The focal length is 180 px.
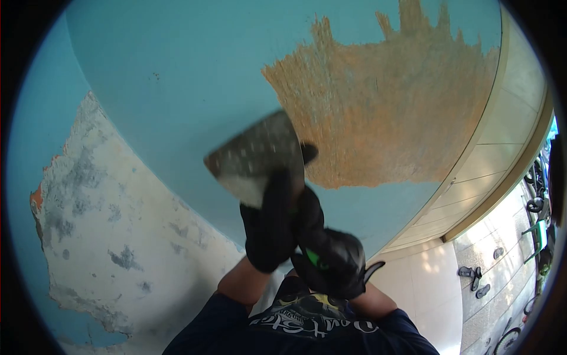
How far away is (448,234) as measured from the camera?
1.079 metres

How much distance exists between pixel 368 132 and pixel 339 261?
6.59 inches

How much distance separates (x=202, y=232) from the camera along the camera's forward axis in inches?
16.22

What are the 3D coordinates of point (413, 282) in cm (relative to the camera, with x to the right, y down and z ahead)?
(113.4, 90.7, 111.7)

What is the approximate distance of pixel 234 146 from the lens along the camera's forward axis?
177mm

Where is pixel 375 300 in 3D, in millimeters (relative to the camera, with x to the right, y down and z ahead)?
(175, 231, 261)

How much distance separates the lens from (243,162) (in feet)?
0.598

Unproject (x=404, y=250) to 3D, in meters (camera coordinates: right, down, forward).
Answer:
(0.956, 0.564, 1.150)

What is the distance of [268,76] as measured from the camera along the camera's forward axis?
0.163 m

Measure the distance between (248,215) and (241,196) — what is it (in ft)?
0.074

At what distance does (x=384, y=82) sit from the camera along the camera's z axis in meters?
0.160

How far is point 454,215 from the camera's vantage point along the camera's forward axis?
91.9cm

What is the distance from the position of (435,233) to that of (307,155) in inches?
63.80

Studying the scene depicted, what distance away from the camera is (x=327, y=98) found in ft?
0.603

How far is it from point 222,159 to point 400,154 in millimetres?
263

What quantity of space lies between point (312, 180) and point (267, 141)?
5.70 inches

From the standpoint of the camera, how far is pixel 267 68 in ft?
0.514

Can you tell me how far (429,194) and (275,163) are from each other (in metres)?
0.426
